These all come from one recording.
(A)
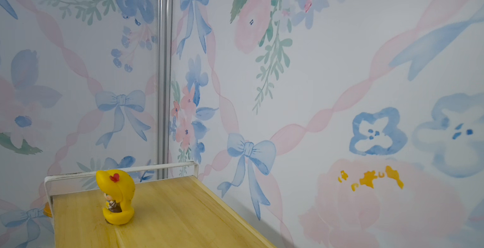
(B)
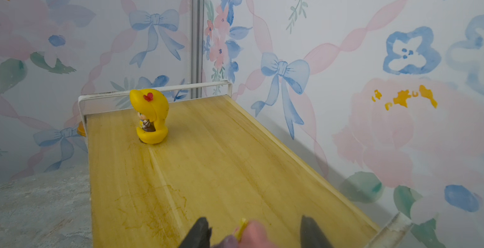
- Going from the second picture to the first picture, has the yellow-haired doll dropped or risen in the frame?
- dropped
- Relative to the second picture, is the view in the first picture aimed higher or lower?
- higher
